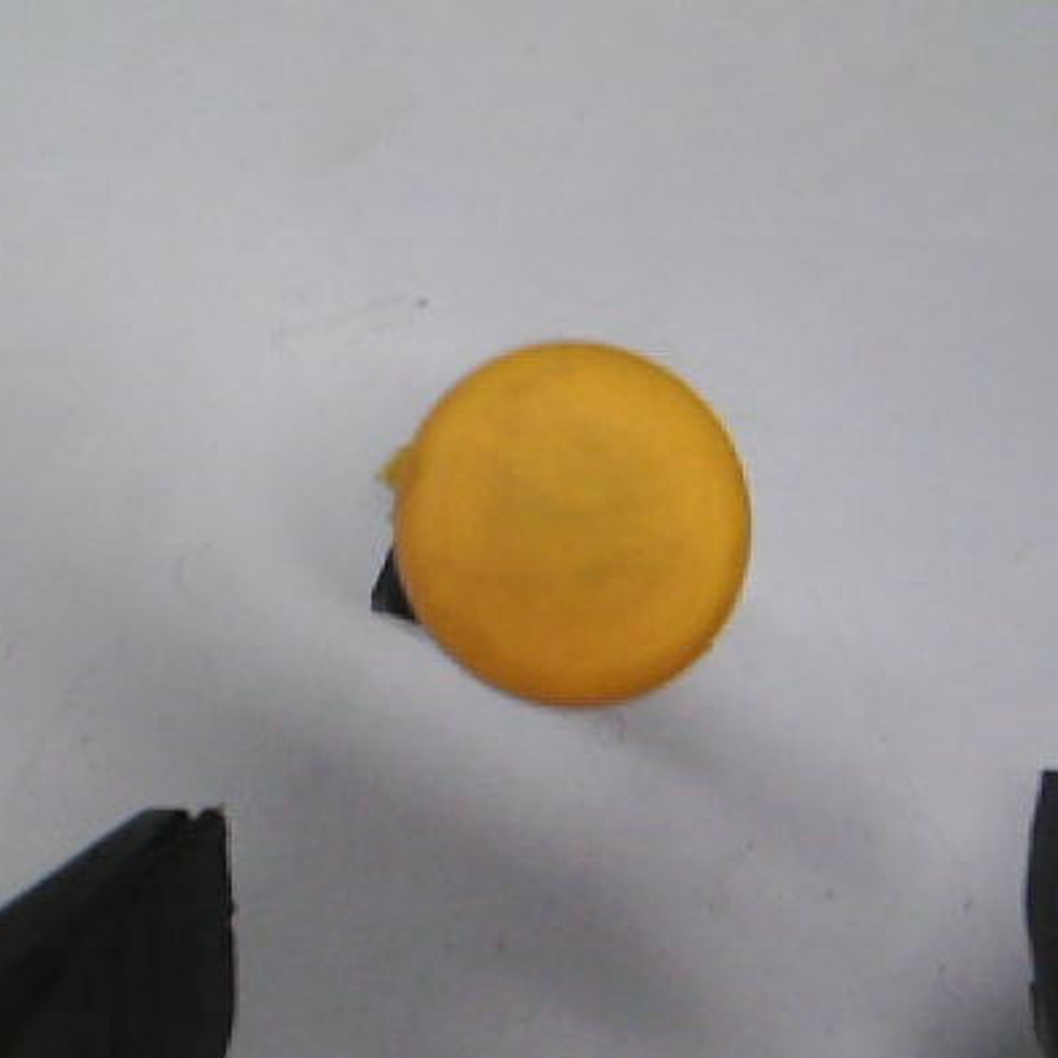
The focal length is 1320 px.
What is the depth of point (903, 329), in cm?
23.1
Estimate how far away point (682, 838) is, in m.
0.216
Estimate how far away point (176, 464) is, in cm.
20.5
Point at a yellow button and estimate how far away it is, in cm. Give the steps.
Position in the image: (577, 526)
Opposite edges: (568, 343), (568, 706)
Apparent size = 706 - 343 = 363 px
Real size ≈ 3.9 cm
Depth = focal length × real size / apparent size = 1320 × 3.9 / 363 = 14.2 cm
